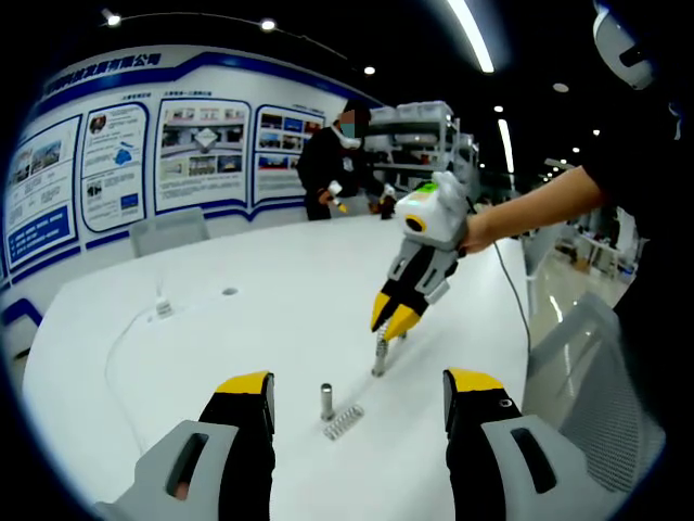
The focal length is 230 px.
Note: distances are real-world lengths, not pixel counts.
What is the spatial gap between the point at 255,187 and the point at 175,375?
2.263 meters

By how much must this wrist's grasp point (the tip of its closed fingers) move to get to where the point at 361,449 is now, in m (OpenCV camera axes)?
(0.004, 0.135, 0.070)

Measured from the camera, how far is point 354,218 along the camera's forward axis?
5.071 feet

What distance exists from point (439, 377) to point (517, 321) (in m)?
0.279

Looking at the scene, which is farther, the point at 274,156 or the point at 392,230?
the point at 274,156

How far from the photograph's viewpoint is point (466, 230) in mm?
263

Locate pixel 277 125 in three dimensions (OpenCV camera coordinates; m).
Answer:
(-0.829, -1.513, 2.042)

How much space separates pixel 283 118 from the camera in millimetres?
2065

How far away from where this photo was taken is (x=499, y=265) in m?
0.780

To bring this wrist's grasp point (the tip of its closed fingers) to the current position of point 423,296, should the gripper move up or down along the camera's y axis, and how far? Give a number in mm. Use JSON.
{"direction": "up", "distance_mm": 23}

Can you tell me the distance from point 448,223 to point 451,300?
1.084 ft

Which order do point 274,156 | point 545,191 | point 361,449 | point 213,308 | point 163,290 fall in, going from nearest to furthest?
point 361,449 < point 545,191 < point 213,308 < point 163,290 < point 274,156

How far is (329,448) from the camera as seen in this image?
18.5cm

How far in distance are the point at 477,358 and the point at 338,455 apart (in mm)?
265

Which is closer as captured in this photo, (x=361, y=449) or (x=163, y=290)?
(x=361, y=449)

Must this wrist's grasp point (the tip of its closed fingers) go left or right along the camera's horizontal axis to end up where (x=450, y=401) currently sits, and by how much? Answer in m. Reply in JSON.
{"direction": "right", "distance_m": 0.038}

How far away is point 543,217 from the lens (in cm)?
24.0

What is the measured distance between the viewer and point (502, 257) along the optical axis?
88.2 centimetres

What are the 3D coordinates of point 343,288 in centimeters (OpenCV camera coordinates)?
(-2.6, 5.3, 54.7)

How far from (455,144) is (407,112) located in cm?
74.6

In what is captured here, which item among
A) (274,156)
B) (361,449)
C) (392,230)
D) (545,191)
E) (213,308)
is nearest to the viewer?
(361,449)

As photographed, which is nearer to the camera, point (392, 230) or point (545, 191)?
point (545, 191)

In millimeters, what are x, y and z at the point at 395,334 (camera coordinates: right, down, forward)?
(48, 80, 257)

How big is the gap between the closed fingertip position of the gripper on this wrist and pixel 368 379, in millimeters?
197

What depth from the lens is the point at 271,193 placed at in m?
2.301

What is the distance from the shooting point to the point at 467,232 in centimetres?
26.7

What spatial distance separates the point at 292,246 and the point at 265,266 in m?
0.219
